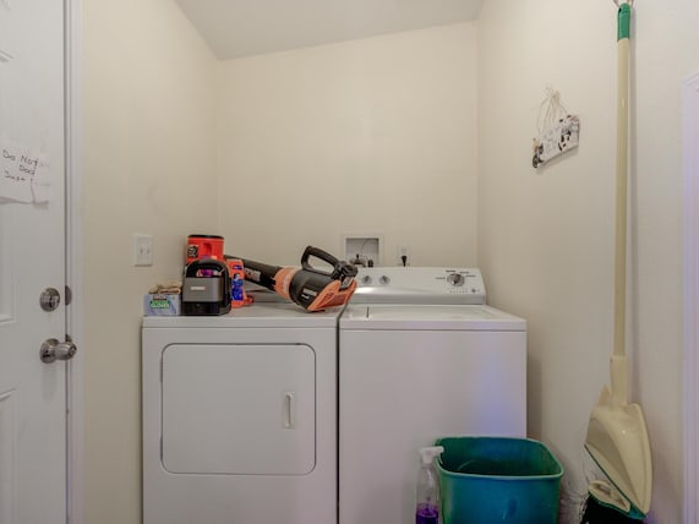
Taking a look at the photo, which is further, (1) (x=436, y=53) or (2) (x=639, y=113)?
(1) (x=436, y=53)

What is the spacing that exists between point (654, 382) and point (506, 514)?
60 centimetres

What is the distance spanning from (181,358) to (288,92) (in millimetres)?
1738

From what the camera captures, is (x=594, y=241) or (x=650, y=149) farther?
(x=594, y=241)

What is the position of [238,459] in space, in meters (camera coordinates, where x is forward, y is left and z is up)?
(1.38, 0.42, -0.75)

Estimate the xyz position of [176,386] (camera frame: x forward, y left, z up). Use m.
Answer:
(1.41, 0.66, -0.48)

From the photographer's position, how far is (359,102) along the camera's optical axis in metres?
2.26

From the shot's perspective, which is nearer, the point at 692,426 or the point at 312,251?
the point at 692,426

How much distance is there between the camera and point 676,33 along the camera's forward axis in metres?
0.79

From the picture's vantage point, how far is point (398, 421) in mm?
1326

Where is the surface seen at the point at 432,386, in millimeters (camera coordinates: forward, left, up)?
(1320, -312, -462)

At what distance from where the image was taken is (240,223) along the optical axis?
236 centimetres

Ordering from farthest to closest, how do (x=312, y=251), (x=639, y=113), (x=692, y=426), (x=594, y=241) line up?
(x=312, y=251) → (x=594, y=241) → (x=639, y=113) → (x=692, y=426)

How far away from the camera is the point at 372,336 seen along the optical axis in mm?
1340

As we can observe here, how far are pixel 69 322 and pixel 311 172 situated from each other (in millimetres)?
1521

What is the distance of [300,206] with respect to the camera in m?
2.32

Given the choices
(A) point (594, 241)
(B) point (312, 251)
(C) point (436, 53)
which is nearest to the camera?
(A) point (594, 241)

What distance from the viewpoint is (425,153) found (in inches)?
88.3

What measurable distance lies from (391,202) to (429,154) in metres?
0.38

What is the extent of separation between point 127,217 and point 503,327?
149cm

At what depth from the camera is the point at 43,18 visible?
1.07 metres

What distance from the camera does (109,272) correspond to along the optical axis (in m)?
1.31

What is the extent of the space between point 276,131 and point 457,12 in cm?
130
